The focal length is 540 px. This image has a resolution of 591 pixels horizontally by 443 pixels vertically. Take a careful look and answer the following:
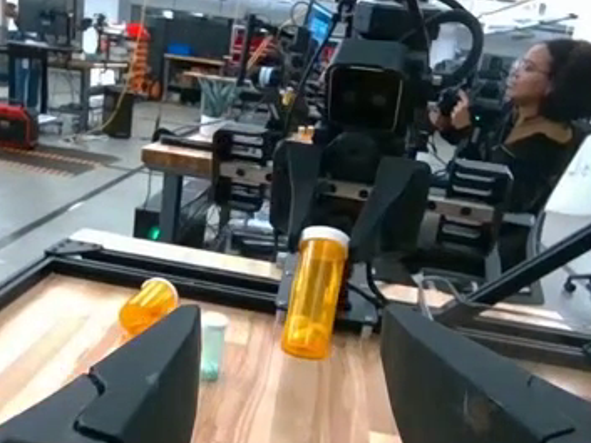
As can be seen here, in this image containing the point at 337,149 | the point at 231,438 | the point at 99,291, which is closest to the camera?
the point at 337,149

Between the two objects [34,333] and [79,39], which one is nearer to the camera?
[34,333]

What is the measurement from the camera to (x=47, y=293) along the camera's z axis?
64.7 centimetres

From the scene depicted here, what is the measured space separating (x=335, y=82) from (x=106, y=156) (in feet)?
16.299

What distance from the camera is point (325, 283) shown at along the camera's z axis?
0.223 metres

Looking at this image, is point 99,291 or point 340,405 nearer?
point 340,405

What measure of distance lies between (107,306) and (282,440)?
0.963 ft

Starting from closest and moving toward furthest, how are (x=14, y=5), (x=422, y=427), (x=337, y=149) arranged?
(x=422, y=427)
(x=337, y=149)
(x=14, y=5)

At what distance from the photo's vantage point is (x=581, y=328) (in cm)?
74.0

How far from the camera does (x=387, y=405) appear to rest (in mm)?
543

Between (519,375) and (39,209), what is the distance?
3778mm

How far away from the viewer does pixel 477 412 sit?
0.233 ft

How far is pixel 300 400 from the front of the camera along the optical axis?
0.526 m

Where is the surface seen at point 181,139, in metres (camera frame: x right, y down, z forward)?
(-0.401, -0.285, 1.872)

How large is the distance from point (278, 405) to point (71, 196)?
12.150ft

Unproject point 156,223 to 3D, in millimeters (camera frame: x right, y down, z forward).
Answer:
(-531, 7, 2025)

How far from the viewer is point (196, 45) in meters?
4.986

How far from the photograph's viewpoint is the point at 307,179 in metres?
0.344

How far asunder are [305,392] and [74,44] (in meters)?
5.050

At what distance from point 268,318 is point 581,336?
404 mm

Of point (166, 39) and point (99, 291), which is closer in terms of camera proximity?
point (99, 291)

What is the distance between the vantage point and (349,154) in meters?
0.362

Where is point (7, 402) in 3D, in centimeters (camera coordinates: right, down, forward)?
(-25.0, 15.7, 44.4)
